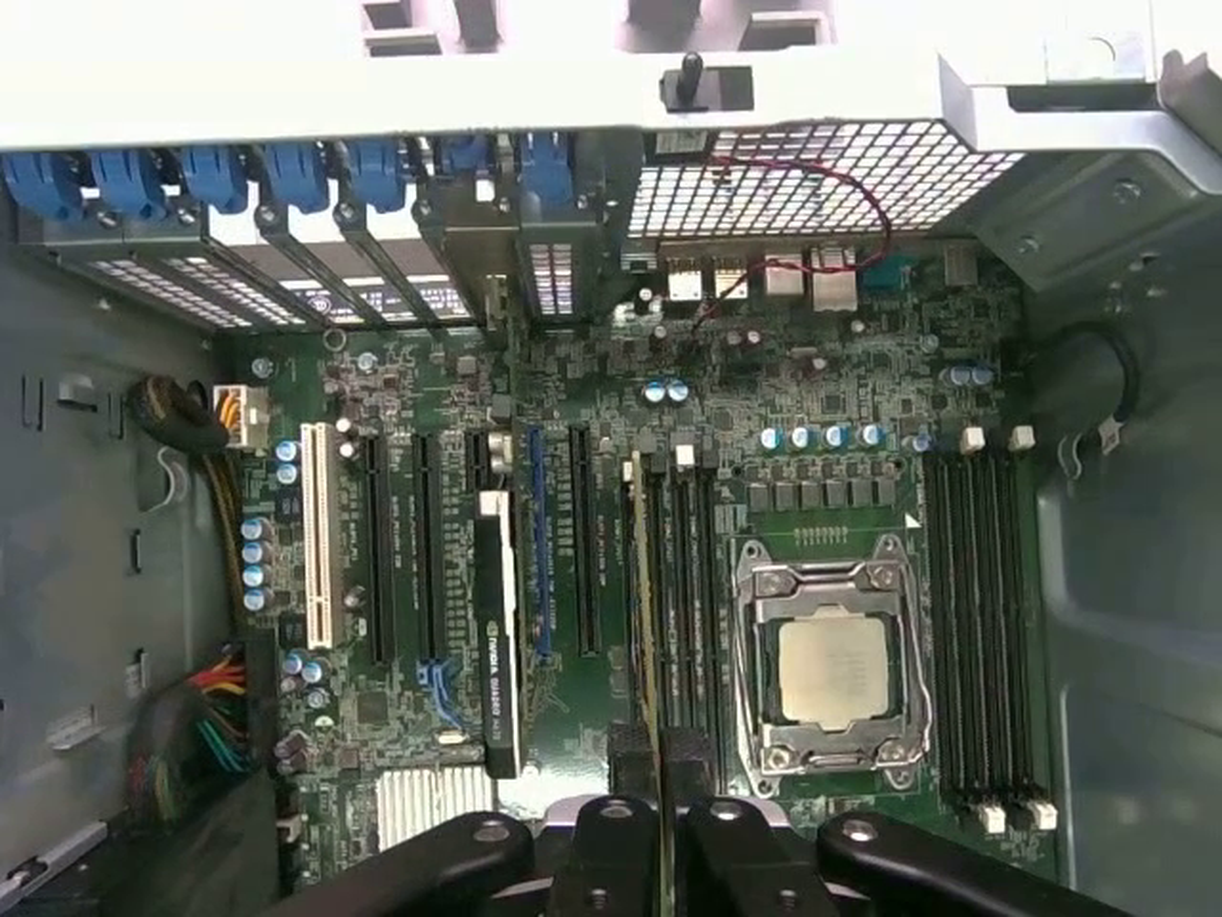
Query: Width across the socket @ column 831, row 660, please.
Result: 3.0in
